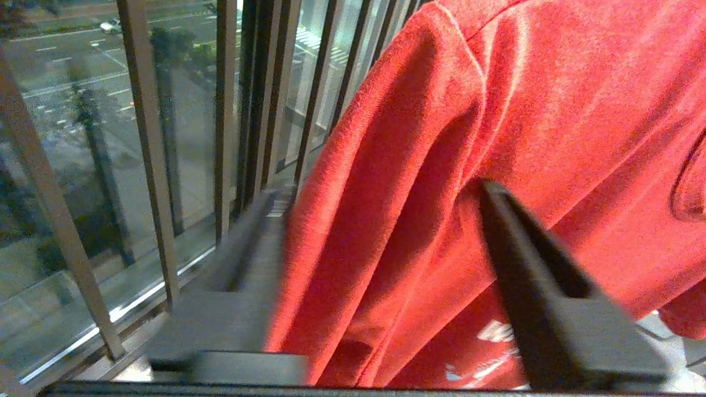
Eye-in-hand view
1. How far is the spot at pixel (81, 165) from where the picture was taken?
About 46.4cm
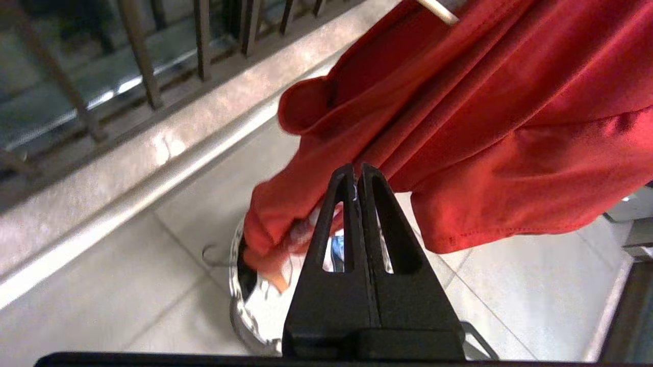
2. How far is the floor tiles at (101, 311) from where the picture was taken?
About 80.9cm
